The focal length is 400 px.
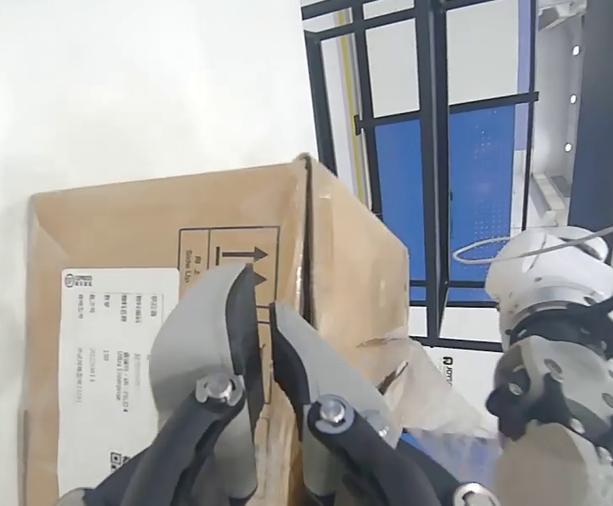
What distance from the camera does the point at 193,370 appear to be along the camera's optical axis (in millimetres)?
97

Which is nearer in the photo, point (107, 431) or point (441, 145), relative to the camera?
point (107, 431)

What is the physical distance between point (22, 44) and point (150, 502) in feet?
0.804

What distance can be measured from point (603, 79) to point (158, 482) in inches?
40.73

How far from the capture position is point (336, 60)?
8.727 feet

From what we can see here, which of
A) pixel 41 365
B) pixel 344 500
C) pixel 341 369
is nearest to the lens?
pixel 344 500

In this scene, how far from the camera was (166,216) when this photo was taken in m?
0.171

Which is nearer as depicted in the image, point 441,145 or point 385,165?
point 441,145

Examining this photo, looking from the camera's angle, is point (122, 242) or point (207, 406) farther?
point (122, 242)

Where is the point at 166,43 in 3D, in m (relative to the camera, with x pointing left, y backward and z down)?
(0.107, -0.318, -0.159)

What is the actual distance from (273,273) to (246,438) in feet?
0.236

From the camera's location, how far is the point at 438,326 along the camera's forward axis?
103.4cm

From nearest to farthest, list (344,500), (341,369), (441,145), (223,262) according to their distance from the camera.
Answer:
(344,500) → (341,369) → (223,262) → (441,145)

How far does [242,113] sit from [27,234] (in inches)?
10.72

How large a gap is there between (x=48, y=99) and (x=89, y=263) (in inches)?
4.21

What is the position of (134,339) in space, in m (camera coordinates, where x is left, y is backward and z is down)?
(0.075, -0.168, 0.037)

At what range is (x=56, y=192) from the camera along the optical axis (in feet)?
0.651

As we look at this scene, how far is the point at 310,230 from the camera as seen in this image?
6.07 inches

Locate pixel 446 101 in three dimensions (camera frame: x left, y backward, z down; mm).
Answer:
(-369, -1125, -398)

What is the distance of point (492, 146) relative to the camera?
2814 mm

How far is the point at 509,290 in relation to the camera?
335mm

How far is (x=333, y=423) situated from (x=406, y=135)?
2966 mm

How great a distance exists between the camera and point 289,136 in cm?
54.1
